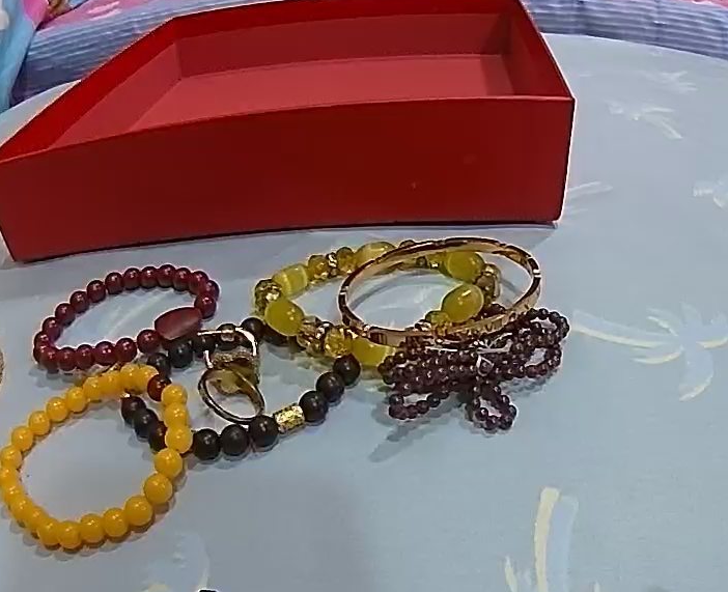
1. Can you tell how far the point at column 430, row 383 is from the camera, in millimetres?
168 millimetres or so.
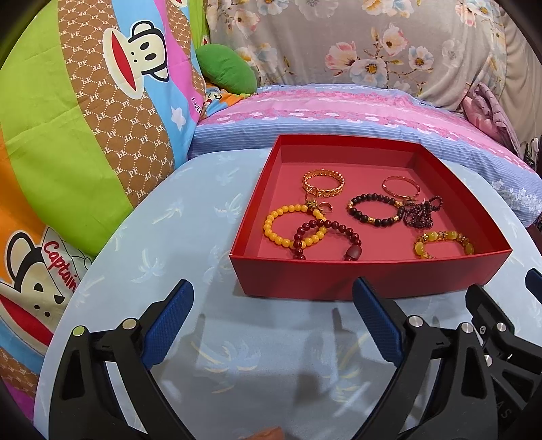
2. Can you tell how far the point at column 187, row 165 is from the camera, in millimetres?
381 millimetres or so.
